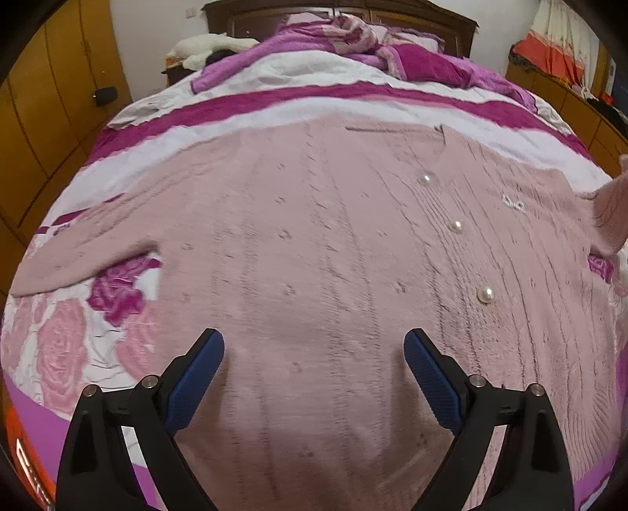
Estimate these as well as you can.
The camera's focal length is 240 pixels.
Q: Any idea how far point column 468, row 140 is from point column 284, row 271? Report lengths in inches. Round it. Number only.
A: 13
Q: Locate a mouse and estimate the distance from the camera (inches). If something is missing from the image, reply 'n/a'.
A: n/a
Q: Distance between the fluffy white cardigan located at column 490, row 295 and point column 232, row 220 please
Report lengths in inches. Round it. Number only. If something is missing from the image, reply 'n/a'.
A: n/a
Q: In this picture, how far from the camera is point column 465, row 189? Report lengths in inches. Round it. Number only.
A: 8
